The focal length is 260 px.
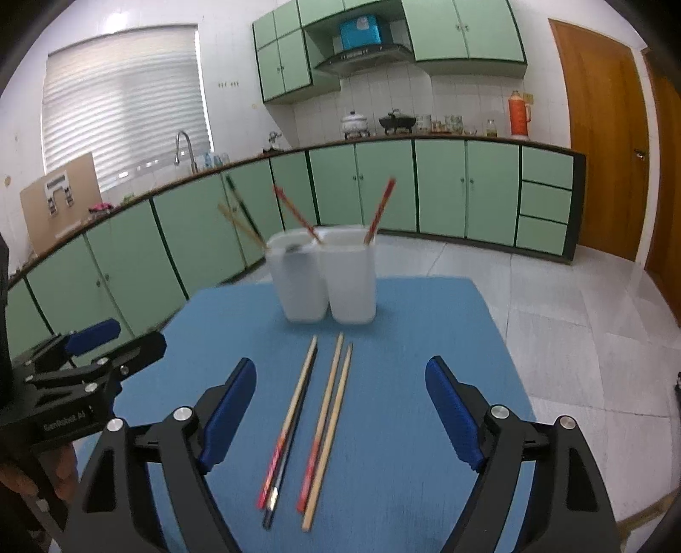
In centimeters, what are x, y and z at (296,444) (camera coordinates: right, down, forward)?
(-4.3, 15.3, 22.4)

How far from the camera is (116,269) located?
0.997 m

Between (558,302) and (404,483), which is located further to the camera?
(558,302)

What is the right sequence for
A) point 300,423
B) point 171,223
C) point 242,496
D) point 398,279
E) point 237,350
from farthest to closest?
1. point 171,223
2. point 398,279
3. point 237,350
4. point 300,423
5. point 242,496

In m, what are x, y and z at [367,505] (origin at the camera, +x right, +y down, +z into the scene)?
(0.023, 0.181, 0.162)

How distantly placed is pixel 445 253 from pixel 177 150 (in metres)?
1.965

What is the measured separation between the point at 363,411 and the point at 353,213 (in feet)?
6.578

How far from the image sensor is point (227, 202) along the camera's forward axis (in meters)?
1.504

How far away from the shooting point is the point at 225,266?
160.3 cm

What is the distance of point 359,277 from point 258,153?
2.383 m

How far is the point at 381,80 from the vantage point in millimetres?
1774

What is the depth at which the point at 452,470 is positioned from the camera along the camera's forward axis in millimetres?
176

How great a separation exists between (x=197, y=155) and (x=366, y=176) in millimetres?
1383

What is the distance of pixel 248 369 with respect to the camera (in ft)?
0.341

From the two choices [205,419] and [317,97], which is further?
[317,97]

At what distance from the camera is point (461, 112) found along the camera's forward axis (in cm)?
160.2

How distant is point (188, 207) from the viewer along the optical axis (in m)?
1.290

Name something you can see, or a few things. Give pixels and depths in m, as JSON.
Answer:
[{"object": "blue mat", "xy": [426, 468], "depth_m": 0.184}]
